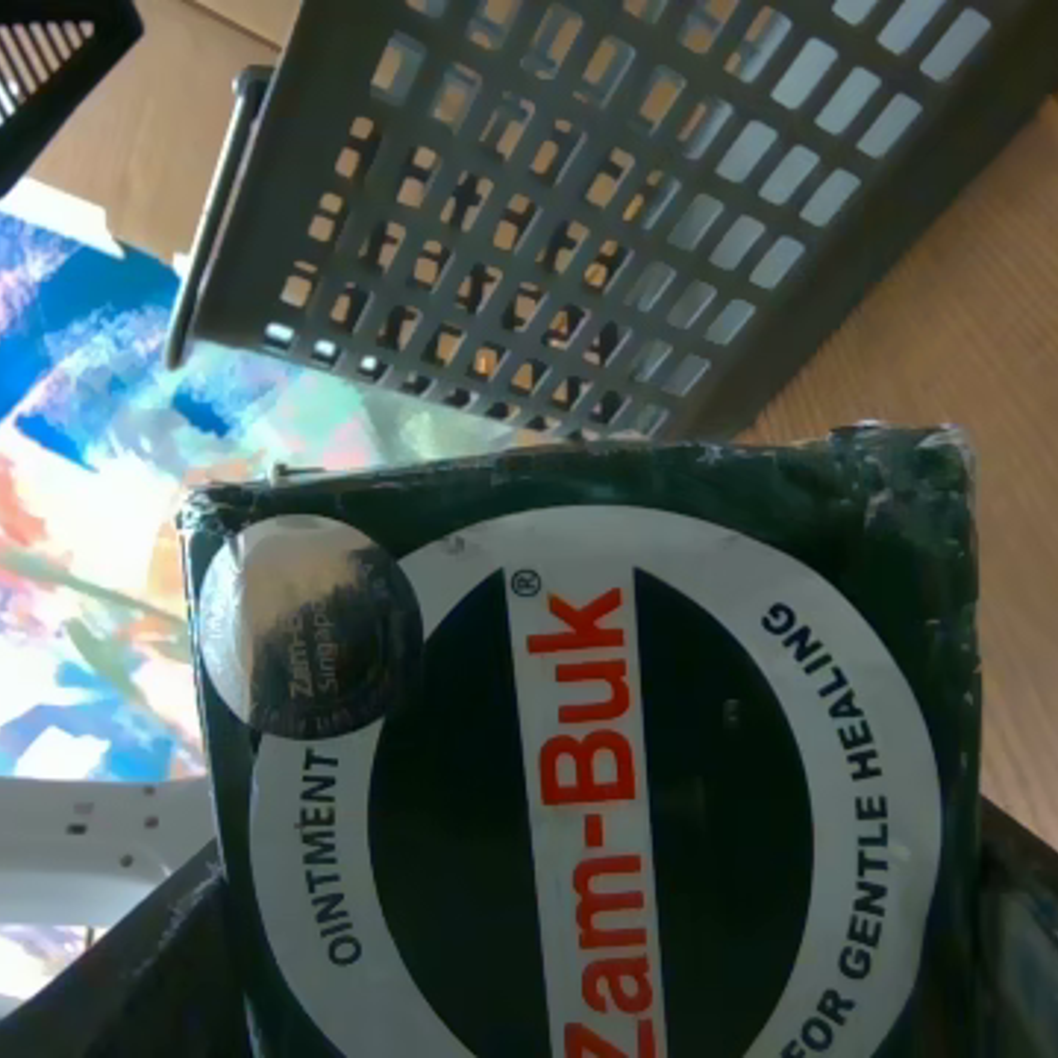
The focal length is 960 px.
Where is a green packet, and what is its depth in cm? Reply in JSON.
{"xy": [592, 665], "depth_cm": 7.0}
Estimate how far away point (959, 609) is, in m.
0.07
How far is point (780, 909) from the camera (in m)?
0.07
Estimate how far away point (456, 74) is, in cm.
35.7
